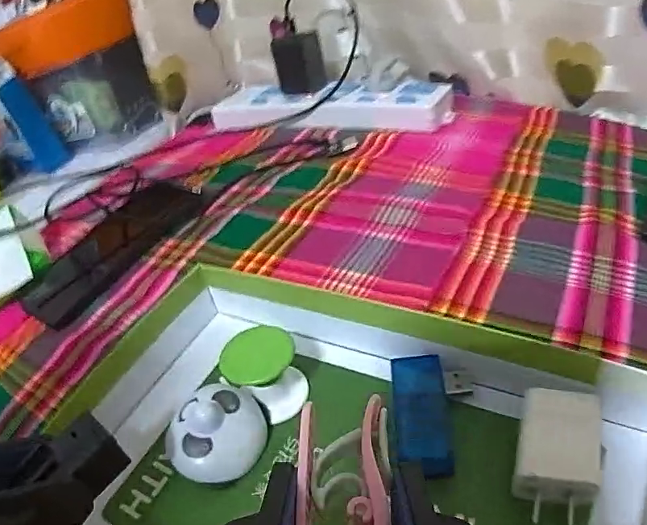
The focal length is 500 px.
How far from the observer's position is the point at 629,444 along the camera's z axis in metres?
0.16

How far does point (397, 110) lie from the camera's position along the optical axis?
0.44 metres

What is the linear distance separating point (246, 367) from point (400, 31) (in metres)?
0.43

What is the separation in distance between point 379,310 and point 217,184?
256 millimetres

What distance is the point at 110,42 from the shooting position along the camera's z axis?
50.9 cm

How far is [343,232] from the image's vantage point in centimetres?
32.1

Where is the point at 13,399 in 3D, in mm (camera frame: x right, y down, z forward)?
(-194, 76, 255)

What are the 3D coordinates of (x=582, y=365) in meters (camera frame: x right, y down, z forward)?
(0.099, 0.036, 0.168)

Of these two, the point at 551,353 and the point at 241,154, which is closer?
the point at 551,353

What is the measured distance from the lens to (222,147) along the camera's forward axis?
1.614ft

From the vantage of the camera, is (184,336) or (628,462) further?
(184,336)

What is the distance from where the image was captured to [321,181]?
38.4cm

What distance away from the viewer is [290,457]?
191mm

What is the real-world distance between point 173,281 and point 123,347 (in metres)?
0.10

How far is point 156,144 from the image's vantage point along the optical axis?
1.858ft

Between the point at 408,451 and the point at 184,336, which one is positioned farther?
the point at 184,336

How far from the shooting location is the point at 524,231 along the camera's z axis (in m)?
0.29

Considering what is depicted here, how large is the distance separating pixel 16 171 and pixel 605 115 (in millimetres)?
753

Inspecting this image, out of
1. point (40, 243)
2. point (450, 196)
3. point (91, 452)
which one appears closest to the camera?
point (91, 452)

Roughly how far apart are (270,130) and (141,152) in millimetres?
167

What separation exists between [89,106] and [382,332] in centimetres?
52.3

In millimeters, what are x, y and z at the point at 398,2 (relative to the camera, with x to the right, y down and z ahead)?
(75, -278, 470)

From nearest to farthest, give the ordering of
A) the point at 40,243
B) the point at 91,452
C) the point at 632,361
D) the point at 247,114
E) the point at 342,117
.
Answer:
the point at 91,452 < the point at 632,361 < the point at 40,243 < the point at 342,117 < the point at 247,114
